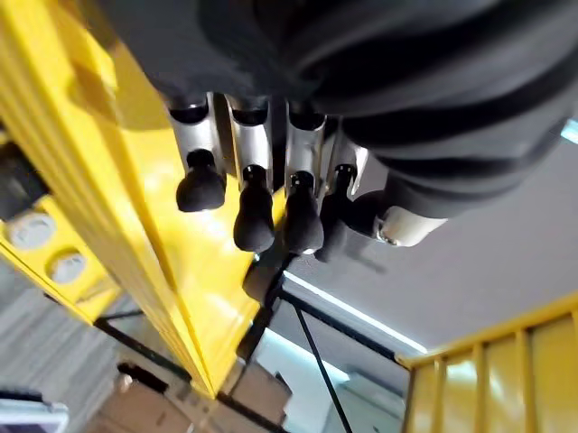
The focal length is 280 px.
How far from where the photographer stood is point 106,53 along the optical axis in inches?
4.03

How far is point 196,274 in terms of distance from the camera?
0.910 feet

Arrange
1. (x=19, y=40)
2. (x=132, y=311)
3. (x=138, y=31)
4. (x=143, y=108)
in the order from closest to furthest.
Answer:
(x=138, y=31) → (x=19, y=40) → (x=143, y=108) → (x=132, y=311)

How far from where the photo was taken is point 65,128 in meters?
0.112

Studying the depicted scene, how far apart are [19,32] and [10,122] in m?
0.088

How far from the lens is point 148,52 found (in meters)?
0.070

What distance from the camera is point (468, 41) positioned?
1.60 inches

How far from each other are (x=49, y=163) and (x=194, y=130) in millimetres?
108

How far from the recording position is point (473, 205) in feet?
0.243

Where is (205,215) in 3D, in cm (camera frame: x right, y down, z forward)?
(-7.3, -1.4, 22.7)

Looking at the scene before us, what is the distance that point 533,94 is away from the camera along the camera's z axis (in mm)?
45

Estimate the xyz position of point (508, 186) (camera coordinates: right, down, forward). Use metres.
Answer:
(0.048, -0.010, 0.063)

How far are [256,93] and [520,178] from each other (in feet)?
0.222

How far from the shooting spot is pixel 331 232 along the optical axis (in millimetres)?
123

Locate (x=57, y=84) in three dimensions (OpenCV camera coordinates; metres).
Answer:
(-0.085, -0.053, 0.100)

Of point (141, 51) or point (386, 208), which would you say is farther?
point (386, 208)

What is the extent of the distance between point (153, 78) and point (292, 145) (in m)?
0.052

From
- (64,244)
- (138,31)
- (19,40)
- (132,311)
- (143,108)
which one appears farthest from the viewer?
(132,311)

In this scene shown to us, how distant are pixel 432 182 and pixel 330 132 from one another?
60mm

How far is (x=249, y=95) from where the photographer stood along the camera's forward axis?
0.080 m

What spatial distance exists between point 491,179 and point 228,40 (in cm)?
6.5

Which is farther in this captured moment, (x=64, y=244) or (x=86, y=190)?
(x=64, y=244)

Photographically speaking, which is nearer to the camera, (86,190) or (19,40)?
(19,40)
